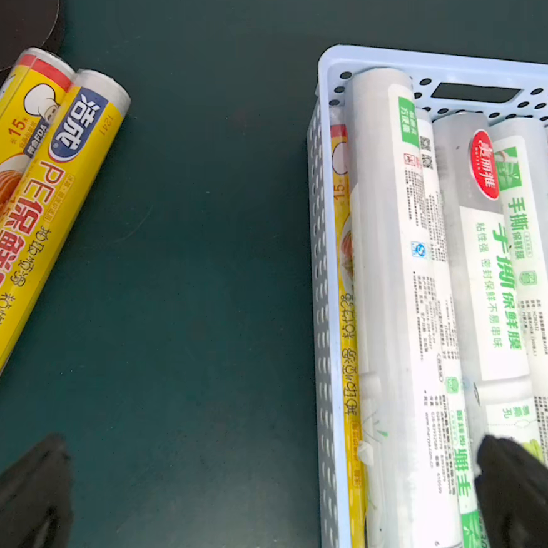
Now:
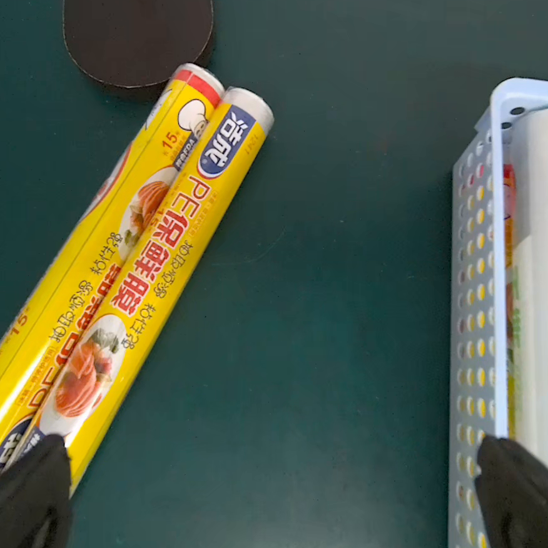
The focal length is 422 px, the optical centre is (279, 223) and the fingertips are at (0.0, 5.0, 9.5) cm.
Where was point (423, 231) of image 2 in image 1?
[287, 193]
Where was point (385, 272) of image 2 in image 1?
[251, 234]
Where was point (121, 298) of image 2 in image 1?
out of view
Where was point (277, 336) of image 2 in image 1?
[150, 308]
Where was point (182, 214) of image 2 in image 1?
[35, 200]
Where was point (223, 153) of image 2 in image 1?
[75, 136]
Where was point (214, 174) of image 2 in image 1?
[67, 157]
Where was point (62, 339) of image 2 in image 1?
out of view
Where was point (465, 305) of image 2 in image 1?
[318, 253]
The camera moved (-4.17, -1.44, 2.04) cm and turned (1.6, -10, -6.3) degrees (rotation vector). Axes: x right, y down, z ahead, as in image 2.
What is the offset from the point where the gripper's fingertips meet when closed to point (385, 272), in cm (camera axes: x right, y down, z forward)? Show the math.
Match in image 1: (251, 234)
Lens distortion: small
Without the rotation = (251, 234) rotated by (-1.6, 10, 6.3) degrees = (323, 247)
Shift in x = 323 - 385 = -62 px
Pixels from centre = 323 - 279 = 44 px
Depth = (focal length · move right - pixels from centre · move ahead) / shift = (422 · (-4.17) - 44 · 2.04) / (-62) = (-1759.74 - 89.76) / (-62) = -1849.5 / (-62) = 29.8 cm
Right of the camera ≈ 7.5 cm
Down from the camera ≈ 3.3 cm
From the fingertips = (right, down, depth) - fingertips = (7.5, 3.3, 29.8) - (0.0, 5.0, 9.5) = (7.5, -1.7, 20.3) cm
Is that point where the fingertips would close? no
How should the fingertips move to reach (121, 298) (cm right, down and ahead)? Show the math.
Match in image 1: out of view, so can't triangulate
Depth by eye ≈ 25.1 cm
Right of the camera ≈ -9.4 cm
Down from the camera ≈ 4.2 cm
From the fingertips = (right, down, depth) - fingertips = (-9.4, 4.2, 25.1) - (0.0, 5.0, 9.5) = (-9.4, -0.8, 15.6) cm
Is that point where the fingertips would close? no
